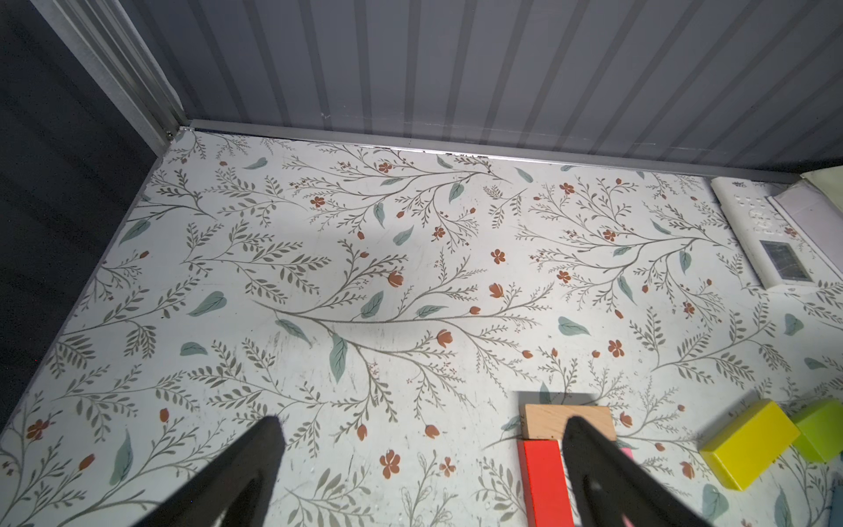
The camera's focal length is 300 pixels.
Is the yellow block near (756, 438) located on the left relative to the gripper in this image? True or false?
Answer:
false
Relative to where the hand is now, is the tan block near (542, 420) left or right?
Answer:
right
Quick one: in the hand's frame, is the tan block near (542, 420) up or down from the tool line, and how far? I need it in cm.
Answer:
down 13.1 centimetres
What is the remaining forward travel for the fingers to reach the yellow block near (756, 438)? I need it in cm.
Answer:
around 9.9 centimetres
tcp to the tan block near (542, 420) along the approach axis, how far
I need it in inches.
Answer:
around 3.9 inches
